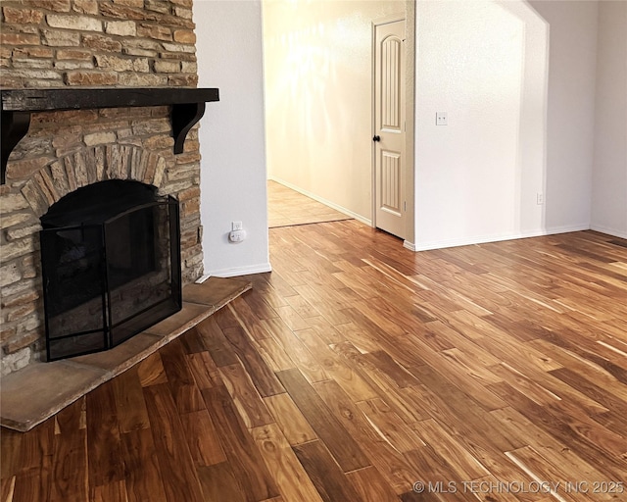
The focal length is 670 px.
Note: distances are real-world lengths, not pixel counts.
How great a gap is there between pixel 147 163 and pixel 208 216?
85cm

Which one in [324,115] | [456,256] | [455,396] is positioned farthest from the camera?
[324,115]

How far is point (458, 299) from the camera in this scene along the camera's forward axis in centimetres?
430

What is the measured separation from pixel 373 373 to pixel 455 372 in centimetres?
39

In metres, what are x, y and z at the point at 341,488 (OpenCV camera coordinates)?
(0.10, 0.81, 2.28)

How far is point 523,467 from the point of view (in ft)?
7.84

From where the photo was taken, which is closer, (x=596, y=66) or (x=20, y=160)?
(x=20, y=160)

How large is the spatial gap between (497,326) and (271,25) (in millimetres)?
6724

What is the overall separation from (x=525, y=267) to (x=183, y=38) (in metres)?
2.95

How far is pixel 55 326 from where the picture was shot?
3260 millimetres

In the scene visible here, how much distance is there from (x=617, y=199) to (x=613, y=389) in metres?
3.43

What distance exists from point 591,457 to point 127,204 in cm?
260

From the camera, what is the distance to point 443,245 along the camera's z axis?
5664 millimetres

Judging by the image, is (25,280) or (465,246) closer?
(25,280)

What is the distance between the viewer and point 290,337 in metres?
3.69

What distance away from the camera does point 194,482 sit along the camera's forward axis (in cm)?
233

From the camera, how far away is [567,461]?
7.94 feet

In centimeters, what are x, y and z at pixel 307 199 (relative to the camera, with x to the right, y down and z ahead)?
(-8, -64, 827)

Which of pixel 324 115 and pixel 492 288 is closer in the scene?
pixel 492 288

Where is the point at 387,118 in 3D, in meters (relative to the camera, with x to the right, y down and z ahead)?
(0.67, -1.20, 6.02)

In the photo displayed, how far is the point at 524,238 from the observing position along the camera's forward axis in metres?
5.95

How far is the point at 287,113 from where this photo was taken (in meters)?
9.09

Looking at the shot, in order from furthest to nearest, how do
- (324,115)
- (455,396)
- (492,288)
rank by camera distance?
(324,115) > (492,288) > (455,396)
